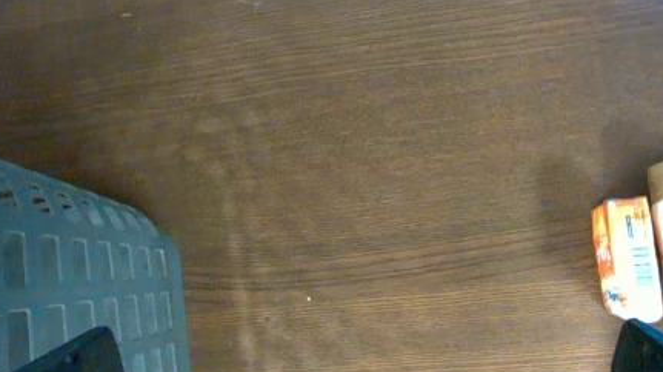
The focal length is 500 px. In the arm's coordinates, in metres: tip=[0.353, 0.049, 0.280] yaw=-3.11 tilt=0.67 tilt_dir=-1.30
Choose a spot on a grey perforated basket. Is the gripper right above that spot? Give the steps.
Grey perforated basket: at (22, 260)
Going straight down, the gripper lands at: (436, 293)
Gap right in the picture ≈ -0.175 m
Gap up in the picture ≈ 0.018 m
Picture right, in the arm's axes = (cos(yaw), sin(yaw)) = (cos(-3.11), sin(-3.11)) = (-1.000, -0.032)
Picture up, in the arm's axes = (-sin(yaw), cos(yaw)) = (0.032, -1.000)
Move = gap right × picture right + gap up × picture up = -0.175 × (-1.000, -0.032) + 0.018 × (0.032, -1.000) = (0.176, -0.012) m
Target = tip + move = (0.353, 0.049) + (0.176, -0.012) = (0.529, 0.037) m
Distance to move = √(0.176² + (-0.012)²) = 0.176 m
Lined up (within 0.02 m)? 0.176 ≥ 0.02, so no
